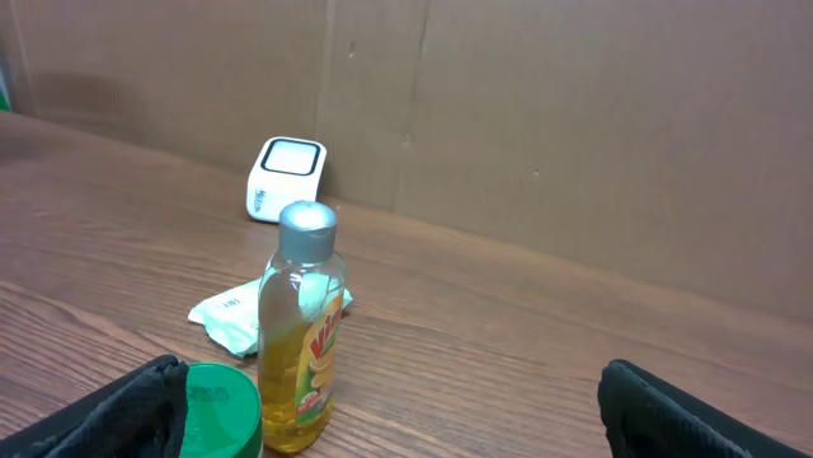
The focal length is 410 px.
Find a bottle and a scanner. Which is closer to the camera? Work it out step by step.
Bottle: at (302, 332), depth ≈ 23.0 cm
Scanner: at (286, 178), depth ≈ 53.9 cm
Comparison: 23.0 < 53.9
Closer: bottle
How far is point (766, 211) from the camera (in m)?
0.52
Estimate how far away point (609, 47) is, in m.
0.50
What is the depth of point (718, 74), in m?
0.48
